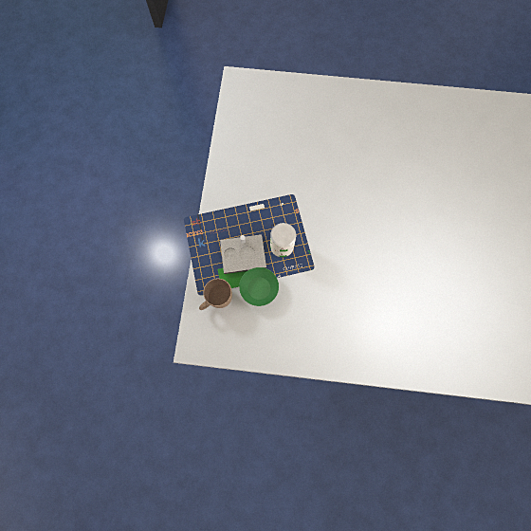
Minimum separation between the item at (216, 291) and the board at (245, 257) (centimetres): 3.3 cm
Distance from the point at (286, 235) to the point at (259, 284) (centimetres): 18.1 cm
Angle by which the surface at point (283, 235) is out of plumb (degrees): 90°
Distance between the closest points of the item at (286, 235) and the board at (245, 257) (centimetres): 2.1 cm
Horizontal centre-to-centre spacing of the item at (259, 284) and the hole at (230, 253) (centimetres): 14.0 cm
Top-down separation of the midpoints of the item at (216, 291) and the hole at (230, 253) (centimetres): 13.5 cm
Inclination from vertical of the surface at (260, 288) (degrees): 90°
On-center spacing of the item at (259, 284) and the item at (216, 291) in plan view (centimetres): 12.1 cm
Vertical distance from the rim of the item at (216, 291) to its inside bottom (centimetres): 6.4 cm
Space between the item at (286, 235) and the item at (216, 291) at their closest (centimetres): 17.1 cm
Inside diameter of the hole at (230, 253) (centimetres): 3.8 cm
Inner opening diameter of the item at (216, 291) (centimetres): 7.8 cm
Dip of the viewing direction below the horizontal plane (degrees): 75°
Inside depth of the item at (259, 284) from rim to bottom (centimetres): 2.8 cm
